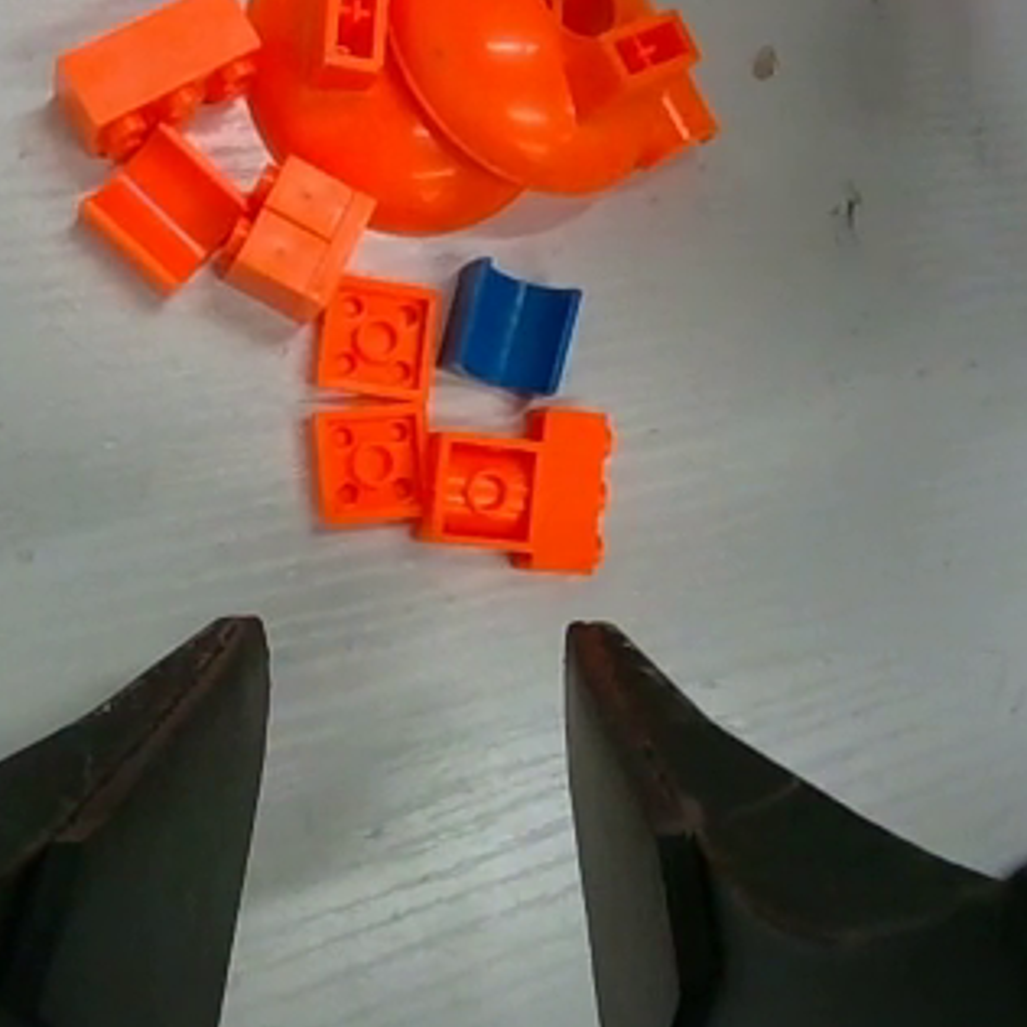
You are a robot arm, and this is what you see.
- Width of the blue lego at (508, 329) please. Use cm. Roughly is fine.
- 2 cm
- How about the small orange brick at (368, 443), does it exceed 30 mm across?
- no
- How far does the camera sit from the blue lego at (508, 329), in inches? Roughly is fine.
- 7 in
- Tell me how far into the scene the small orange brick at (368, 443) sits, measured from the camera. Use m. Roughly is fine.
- 0.18 m
